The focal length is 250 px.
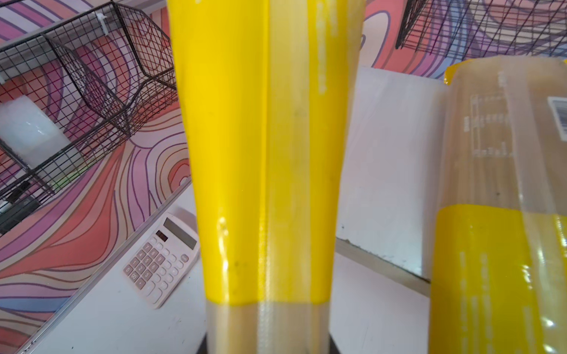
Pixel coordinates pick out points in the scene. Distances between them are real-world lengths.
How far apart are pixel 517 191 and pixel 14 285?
68.2 centimetres

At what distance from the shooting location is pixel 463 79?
198 millimetres

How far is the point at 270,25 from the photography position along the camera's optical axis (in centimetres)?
5.9

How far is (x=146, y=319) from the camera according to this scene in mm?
446

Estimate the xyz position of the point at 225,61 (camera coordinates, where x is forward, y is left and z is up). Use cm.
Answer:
(5.9, 1.4, 2.6)

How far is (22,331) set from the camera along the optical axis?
451 millimetres

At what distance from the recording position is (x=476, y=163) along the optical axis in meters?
0.15

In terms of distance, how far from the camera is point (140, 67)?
45.8 cm

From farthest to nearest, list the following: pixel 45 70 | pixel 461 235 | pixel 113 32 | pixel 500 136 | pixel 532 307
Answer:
pixel 113 32, pixel 45 70, pixel 500 136, pixel 461 235, pixel 532 307

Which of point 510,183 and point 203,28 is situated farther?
point 510,183

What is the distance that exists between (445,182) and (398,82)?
0.435 feet

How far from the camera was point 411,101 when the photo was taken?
234 millimetres

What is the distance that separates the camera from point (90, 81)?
391mm

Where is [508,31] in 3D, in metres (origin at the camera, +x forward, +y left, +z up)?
(0.351, -0.295, 0.181)

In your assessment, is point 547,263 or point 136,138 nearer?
point 547,263

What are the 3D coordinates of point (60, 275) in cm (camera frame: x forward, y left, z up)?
(48.0, 45.4, -18.8)

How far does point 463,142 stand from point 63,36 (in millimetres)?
488

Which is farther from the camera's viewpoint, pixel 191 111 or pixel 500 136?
pixel 500 136

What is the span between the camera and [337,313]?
1.279 ft

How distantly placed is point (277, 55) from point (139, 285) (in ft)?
1.76

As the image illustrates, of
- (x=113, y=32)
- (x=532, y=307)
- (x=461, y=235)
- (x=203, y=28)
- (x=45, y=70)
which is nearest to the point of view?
(x=203, y=28)

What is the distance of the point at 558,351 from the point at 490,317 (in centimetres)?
1.9

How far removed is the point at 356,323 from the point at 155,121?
1.765ft
